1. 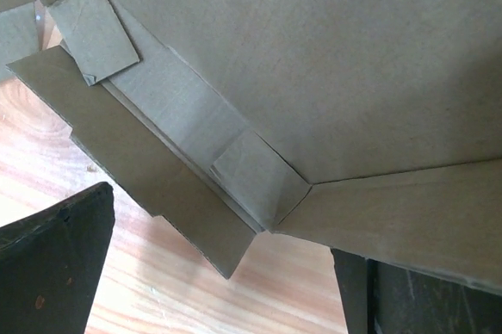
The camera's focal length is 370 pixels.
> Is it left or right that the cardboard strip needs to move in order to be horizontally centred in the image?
right
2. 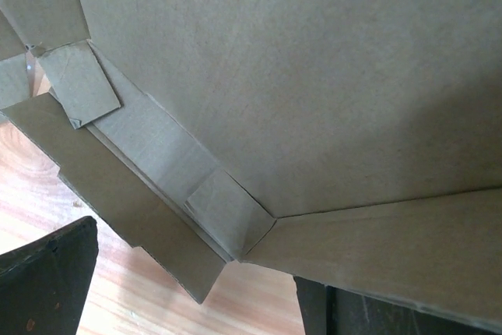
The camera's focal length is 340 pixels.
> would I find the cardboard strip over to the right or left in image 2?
left
